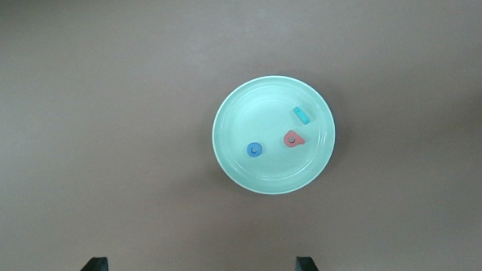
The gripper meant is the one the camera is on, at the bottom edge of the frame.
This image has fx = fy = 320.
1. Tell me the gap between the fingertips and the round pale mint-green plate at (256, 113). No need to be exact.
Around 38 centimeters to the round pale mint-green plate at (256, 113).
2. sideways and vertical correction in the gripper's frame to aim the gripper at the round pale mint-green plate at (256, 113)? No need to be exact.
The alignment correction needed for the round pale mint-green plate at (256, 113) in the gripper frame is 6 centimeters right and 8 centimeters up.
